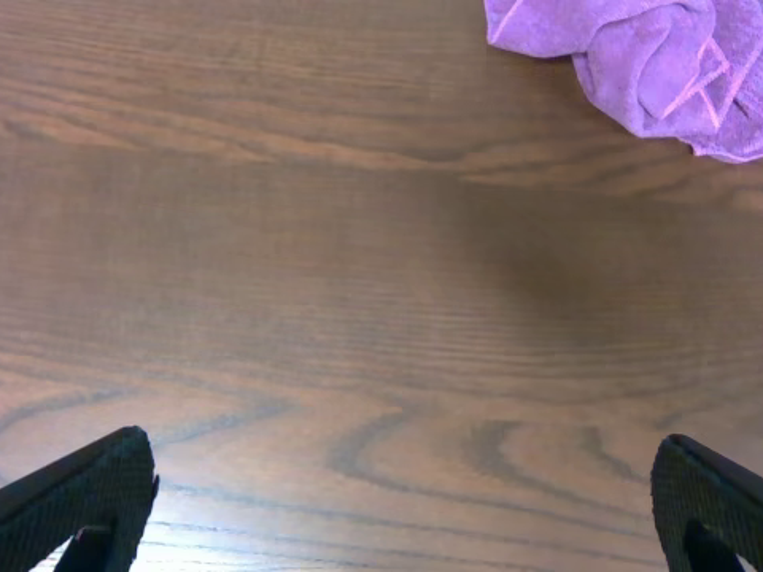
Input: Tell me how much farther the gripper must advance to line up with the purple cloth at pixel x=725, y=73.
A. 25.5 centimeters
B. 36.4 centimeters
Output: B. 36.4 centimeters
Input: In the gripper's frame of reference, is the purple cloth up or down from the jaws' axis, and how much?
A. up: 5.5 centimeters
B. down: 5.5 centimeters
Output: A. up: 5.5 centimeters
Input: What side-to-side motion aligns the claw with the purple cloth?
A. left: 25.5 centimeters
B. right: 25.5 centimeters
Output: B. right: 25.5 centimeters
